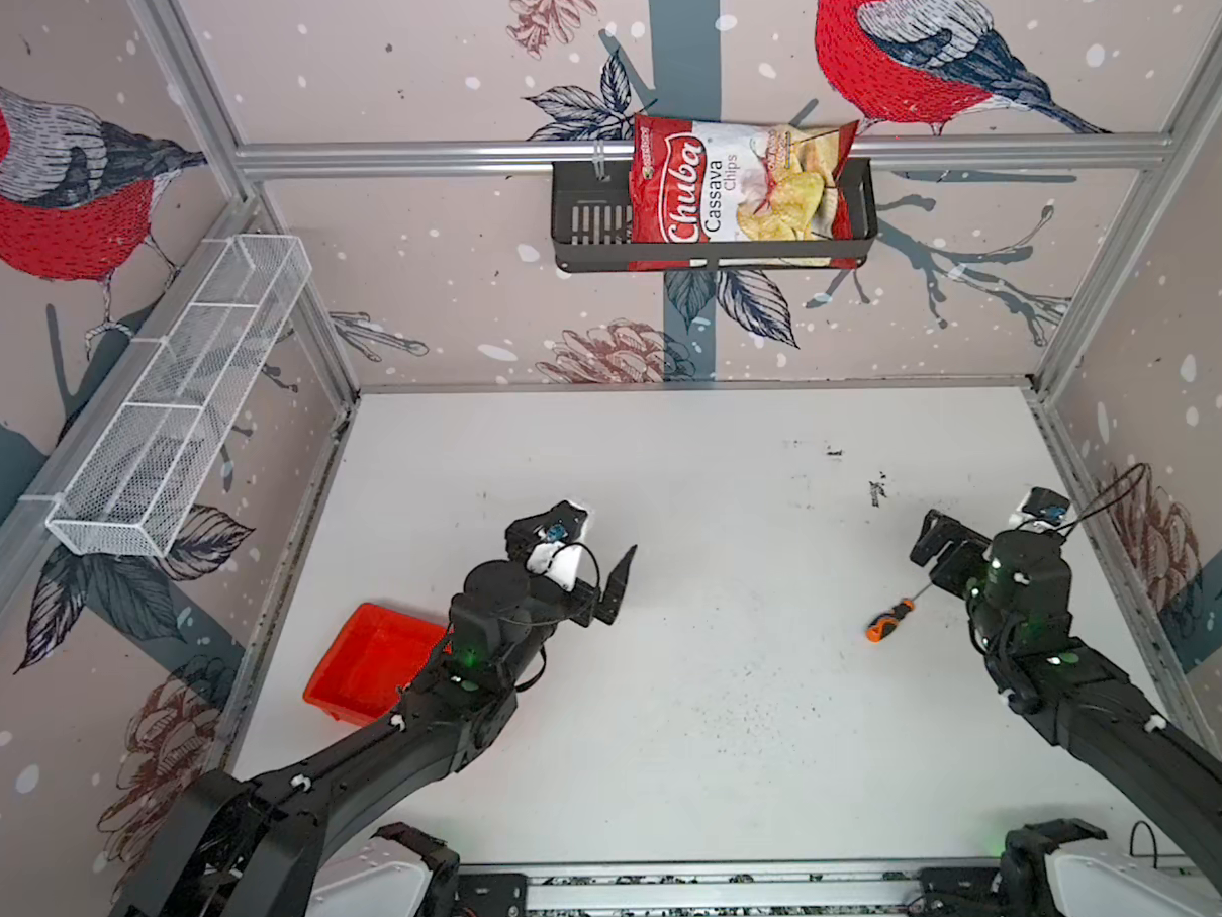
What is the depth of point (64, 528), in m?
0.64
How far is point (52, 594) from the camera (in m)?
0.69
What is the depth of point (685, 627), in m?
0.96
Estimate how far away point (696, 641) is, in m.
0.95
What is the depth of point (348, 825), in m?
0.49
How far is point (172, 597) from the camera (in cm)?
85.5
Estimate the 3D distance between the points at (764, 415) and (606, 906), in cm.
73.9
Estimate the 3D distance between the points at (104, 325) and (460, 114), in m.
0.47
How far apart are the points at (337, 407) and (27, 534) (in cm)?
65.8
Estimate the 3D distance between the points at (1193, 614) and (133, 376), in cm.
126.5
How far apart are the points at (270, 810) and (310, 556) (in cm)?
63.6
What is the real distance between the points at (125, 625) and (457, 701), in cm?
42.2
